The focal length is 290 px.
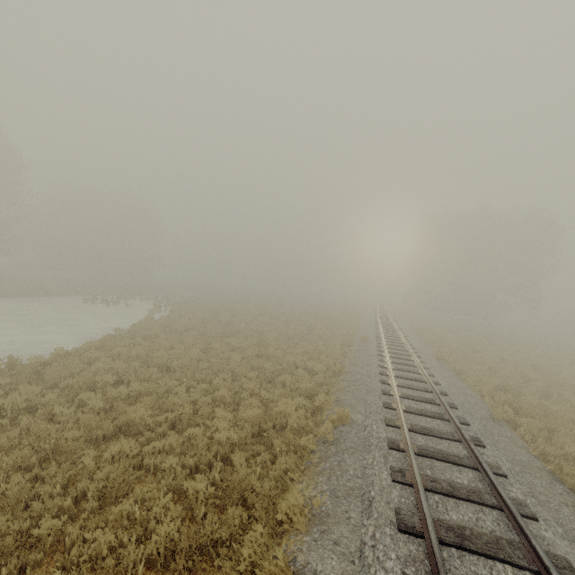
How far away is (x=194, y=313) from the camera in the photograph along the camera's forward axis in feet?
87.6

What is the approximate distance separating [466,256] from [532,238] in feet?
27.3

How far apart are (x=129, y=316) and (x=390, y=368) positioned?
22404 mm

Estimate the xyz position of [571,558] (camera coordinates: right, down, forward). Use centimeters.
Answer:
(444, 423, 449)

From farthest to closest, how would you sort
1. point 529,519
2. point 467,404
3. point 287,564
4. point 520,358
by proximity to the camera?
point 520,358 > point 467,404 > point 529,519 > point 287,564

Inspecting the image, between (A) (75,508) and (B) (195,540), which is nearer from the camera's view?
(B) (195,540)

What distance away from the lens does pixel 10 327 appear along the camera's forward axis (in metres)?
18.6

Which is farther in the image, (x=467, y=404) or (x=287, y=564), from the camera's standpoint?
(x=467, y=404)

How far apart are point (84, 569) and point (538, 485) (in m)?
8.75

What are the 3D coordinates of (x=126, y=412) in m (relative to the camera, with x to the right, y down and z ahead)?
(-4.64, 3.61, 8.27)

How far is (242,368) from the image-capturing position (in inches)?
476

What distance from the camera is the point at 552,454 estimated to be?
778 cm

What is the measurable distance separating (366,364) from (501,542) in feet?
34.1

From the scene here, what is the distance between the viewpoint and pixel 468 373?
48.3ft

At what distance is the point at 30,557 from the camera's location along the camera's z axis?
13.6 feet

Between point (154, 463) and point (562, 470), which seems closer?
point (154, 463)

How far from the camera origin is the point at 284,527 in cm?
474

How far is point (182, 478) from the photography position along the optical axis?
5.85 meters

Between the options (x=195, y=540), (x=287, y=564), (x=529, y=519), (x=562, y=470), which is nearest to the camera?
(x=287, y=564)

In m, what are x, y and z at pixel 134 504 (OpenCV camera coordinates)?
(-2.85, 4.03, 5.34)
